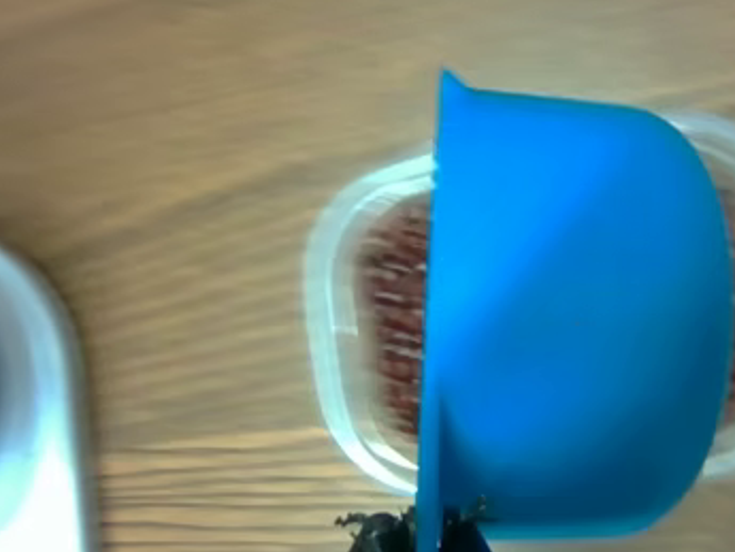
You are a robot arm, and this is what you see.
camera-to-spot at (41, 33) distance ... 14.1 inches
true distance the spot at (165, 169) to the spot at (41, 33) ... 3.8 inches
Distance (the spot at (162, 5), the spot at (235, 267)) ... 5.1 inches
lens-to-spot at (133, 60) distance ... 13.4 inches
sensor-to-spot at (235, 84) distance ... 12.8 inches
